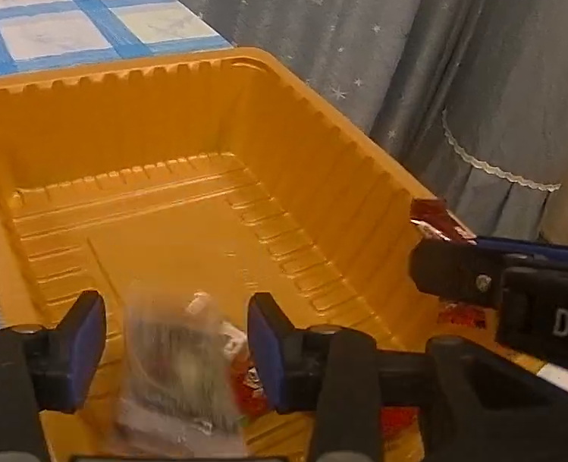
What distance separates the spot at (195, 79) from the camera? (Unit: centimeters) 34.1 cm
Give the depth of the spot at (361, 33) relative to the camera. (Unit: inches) 43.5 in
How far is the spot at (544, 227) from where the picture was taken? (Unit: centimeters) 151.1 cm
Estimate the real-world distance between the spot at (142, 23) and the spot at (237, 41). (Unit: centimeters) 62.2 cm
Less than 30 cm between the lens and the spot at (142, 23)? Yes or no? No
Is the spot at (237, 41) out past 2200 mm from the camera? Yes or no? No
